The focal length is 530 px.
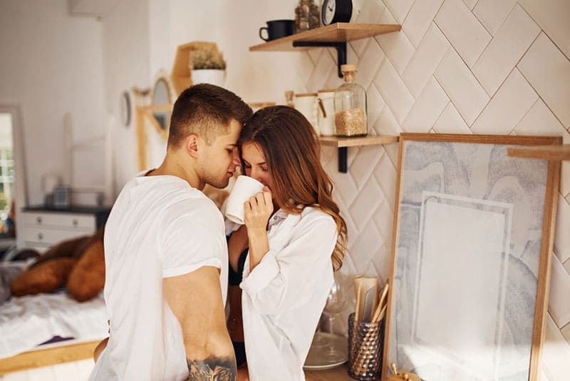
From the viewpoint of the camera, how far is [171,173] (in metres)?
1.53

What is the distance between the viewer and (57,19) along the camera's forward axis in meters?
5.56

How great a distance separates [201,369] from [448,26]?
1113 mm

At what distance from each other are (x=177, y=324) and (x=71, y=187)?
4673mm

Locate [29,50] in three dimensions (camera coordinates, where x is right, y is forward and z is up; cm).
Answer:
(-265, 549, 145)

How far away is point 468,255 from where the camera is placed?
55.7 inches

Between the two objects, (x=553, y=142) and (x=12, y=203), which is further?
(x=12, y=203)

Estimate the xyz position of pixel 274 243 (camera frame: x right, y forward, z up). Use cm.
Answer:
(-3, 153, -15)

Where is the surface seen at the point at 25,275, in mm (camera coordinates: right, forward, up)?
(-1681, 3432, -551)

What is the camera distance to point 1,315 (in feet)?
9.91

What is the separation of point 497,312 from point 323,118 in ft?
2.61

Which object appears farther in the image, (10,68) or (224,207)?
(10,68)

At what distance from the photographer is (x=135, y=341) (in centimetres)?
140

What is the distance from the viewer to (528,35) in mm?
1248

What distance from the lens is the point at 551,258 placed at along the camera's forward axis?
4.06 feet

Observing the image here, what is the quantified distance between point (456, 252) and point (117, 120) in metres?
4.62

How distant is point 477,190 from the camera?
1.39 m

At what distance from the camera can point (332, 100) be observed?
171 cm

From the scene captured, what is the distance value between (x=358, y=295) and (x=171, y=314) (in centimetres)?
62

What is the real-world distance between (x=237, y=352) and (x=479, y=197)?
0.90m

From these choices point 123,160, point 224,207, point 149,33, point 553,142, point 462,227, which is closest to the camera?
point 553,142

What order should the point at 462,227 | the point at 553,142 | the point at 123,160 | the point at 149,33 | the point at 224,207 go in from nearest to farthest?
the point at 553,142
the point at 462,227
the point at 224,207
the point at 149,33
the point at 123,160

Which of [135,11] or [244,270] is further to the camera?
[135,11]
